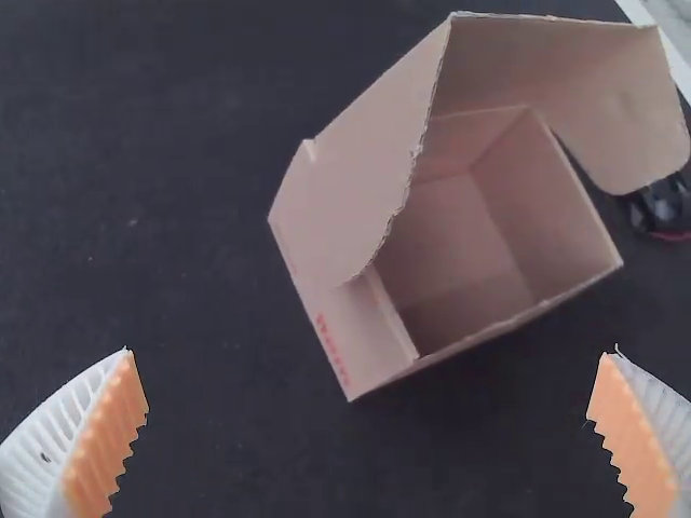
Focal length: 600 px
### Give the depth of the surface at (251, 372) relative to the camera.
33.5 cm

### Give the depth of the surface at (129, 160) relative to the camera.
35.7 cm

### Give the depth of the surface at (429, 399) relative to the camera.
37.1 cm

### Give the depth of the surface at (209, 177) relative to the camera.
37.5 cm

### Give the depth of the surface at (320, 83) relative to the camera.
44.3 cm

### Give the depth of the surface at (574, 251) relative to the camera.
38.5 cm

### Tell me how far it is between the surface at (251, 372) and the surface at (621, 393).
25.7 cm

